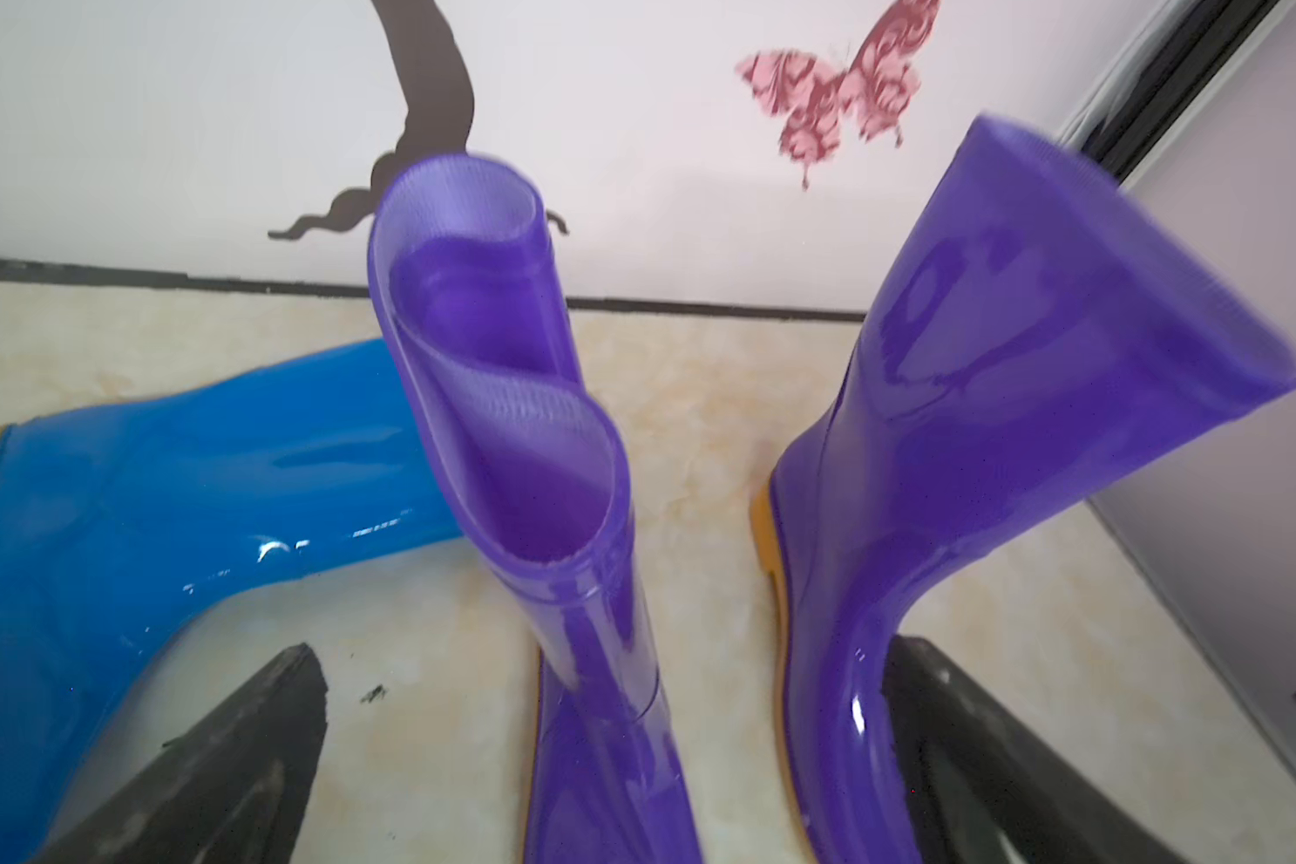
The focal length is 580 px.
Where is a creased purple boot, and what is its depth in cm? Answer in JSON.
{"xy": [1056, 346], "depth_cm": 21.8}
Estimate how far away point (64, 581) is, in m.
0.270
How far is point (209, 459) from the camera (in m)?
0.339
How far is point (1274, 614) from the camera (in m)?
0.447
